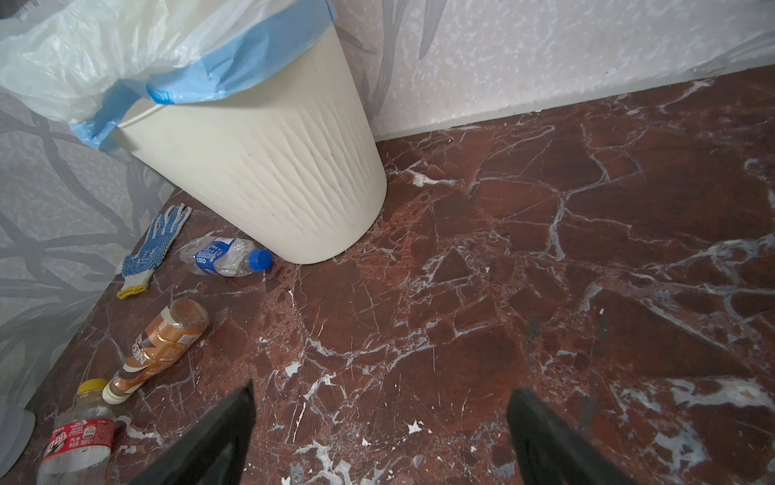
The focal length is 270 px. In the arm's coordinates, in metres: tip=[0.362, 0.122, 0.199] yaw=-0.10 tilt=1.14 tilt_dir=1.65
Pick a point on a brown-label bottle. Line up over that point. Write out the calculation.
Brown-label bottle: pixel (164, 344)
Spot straight below the gripper: (455, 434)
Error right in the picture ~ -0.341 m
Error up in the picture ~ 0.099 m
Picture right, in the arm's axes = (cos(yaw), sin(yaw)) = (cos(-0.10), sin(-0.10)) = (0.995, -0.100)
Picture up, in the arm's axes = (-sin(yaw), cos(yaw)) = (0.100, 0.995)
Move = error right * picture right + error up * picture up = -0.341 * (0.995, -0.100) + 0.099 * (0.100, 0.995) = (-0.329, 0.133) m
Target = tip + move = (0.362, 0.122) + (-0.329, 0.133) = (0.033, 0.255) m
Distance to move = sqrt((-0.329)**2 + 0.133**2) = 0.355 m
Lined up to begin with (within 0.02 m)? 0.355 >= 0.02, so no
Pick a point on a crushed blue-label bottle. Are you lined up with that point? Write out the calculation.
Crushed blue-label bottle: pixel (226, 258)
Spot straight below the gripper: (455, 434)
Error right in the picture ~ -0.305 m
Error up in the picture ~ 0.225 m
Picture right, in the arm's axes = (cos(yaw), sin(yaw)) = (cos(-0.10), sin(-0.10)) = (0.995, -0.100)
Picture up, in the arm's axes = (-sin(yaw), cos(yaw)) = (0.100, 0.995)
Move = error right * picture right + error up * picture up = -0.305 * (0.995, -0.100) + 0.225 * (0.100, 0.995) = (-0.281, 0.254) m
Target = tip + move = (0.362, 0.122) + (-0.281, 0.254) = (0.081, 0.376) m
Distance to move = sqrt((-0.281)**2 + 0.254**2) = 0.379 m
Lined up (within 0.02 m)? 0.379 >= 0.02, so no
